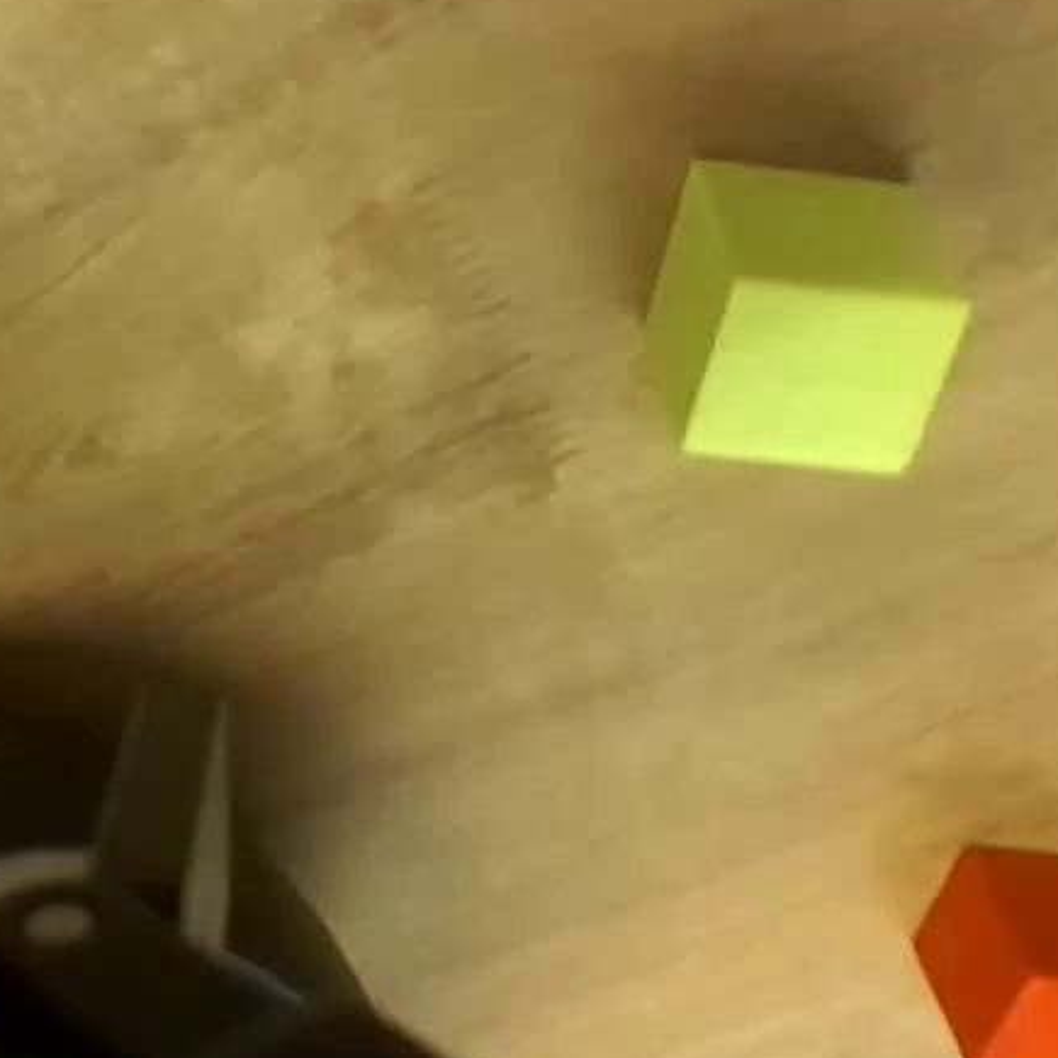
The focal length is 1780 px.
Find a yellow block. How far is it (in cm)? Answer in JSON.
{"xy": [803, 317], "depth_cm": 24.0}
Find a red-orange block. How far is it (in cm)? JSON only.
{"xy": [1042, 949], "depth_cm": 32.0}
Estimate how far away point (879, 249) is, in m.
0.248
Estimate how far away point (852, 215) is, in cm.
25.3
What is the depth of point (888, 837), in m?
0.337
